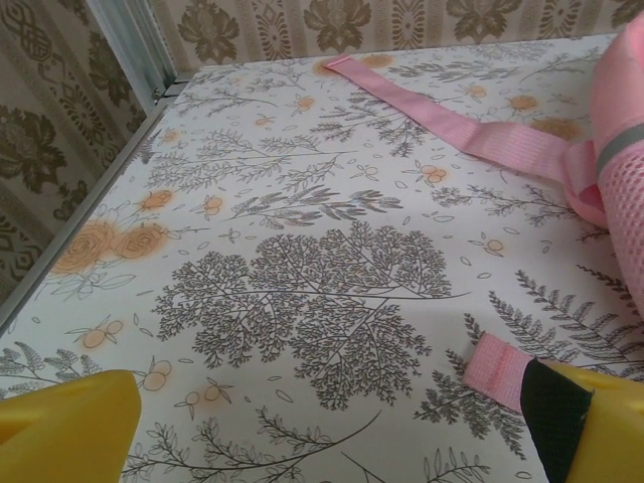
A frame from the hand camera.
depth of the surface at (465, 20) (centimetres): 38
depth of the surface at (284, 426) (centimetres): 16
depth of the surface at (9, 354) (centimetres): 20
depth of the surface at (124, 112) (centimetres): 42
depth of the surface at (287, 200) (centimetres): 25
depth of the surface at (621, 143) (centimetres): 16
